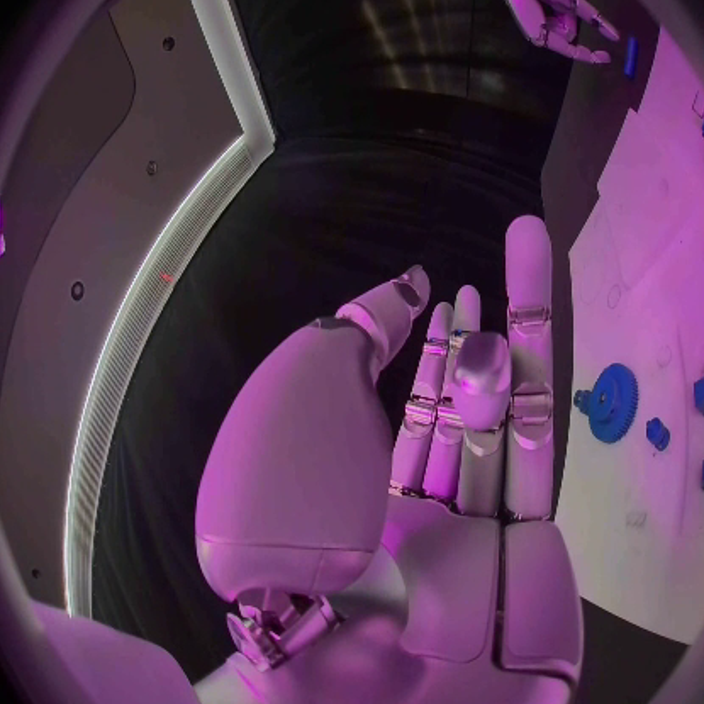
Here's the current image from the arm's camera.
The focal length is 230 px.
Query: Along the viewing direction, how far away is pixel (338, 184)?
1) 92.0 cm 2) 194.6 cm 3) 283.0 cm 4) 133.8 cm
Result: 1) 92.0 cm
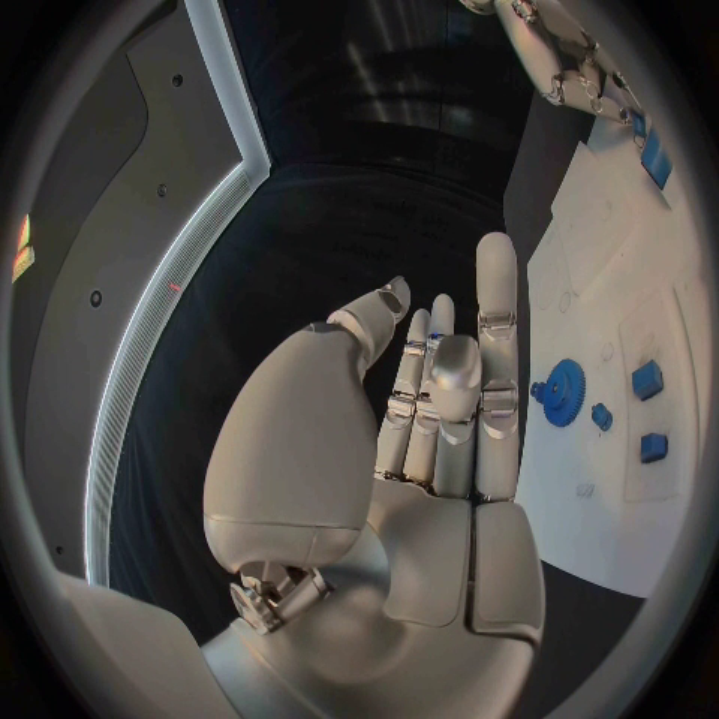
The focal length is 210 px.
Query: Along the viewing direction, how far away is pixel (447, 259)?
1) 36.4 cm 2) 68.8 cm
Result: 2) 68.8 cm
